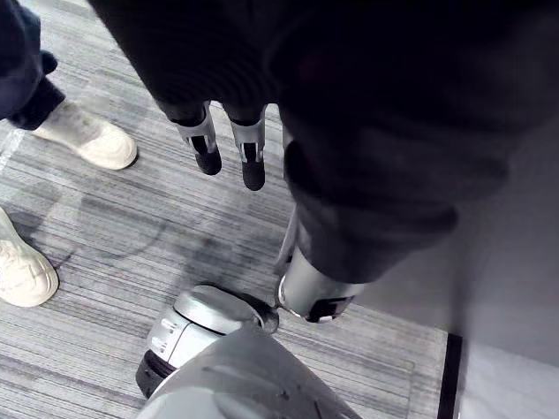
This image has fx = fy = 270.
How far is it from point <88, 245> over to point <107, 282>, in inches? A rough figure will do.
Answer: 4 in.
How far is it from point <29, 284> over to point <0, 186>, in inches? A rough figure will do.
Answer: 9 in.
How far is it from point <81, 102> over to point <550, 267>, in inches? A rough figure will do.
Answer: 34 in.
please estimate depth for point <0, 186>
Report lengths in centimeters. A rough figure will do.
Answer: 59 cm.
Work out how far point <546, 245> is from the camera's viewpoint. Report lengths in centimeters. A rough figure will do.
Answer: 14 cm.
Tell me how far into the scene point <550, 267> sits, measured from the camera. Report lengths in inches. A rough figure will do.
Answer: 6 in.
